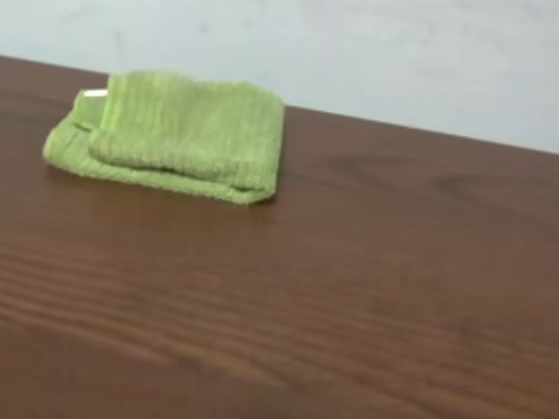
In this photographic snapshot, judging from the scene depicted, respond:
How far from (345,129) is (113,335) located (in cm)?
32.7

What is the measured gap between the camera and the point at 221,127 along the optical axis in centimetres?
49.4

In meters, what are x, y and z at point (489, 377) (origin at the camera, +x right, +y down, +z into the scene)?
(0.113, 0.090, 0.344)

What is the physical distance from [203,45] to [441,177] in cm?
26.1

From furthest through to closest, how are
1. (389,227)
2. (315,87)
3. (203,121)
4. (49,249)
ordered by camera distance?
1. (315,87)
2. (203,121)
3. (389,227)
4. (49,249)

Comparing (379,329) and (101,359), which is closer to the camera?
(101,359)

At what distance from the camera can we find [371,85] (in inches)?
24.42

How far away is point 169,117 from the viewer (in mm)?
494

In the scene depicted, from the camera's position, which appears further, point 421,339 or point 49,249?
point 49,249

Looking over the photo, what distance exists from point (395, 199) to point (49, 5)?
38.7cm

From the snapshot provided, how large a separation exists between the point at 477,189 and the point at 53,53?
43.0 cm

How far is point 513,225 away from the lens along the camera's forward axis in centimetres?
48.5

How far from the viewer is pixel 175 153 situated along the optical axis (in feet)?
1.544

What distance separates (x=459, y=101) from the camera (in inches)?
24.17

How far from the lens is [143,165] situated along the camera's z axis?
18.47 inches

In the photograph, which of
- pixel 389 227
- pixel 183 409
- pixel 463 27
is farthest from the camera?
pixel 463 27

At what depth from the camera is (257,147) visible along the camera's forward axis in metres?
0.479

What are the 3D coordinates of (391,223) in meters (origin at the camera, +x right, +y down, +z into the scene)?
(0.081, 0.010, 0.468)

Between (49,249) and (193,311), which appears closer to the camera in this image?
(193,311)

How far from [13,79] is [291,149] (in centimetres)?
27.3

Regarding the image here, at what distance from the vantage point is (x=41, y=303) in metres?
0.355

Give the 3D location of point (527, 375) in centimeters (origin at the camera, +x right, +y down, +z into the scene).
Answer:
(13.5, 9.1, 34.9)

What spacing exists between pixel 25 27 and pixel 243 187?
332 millimetres
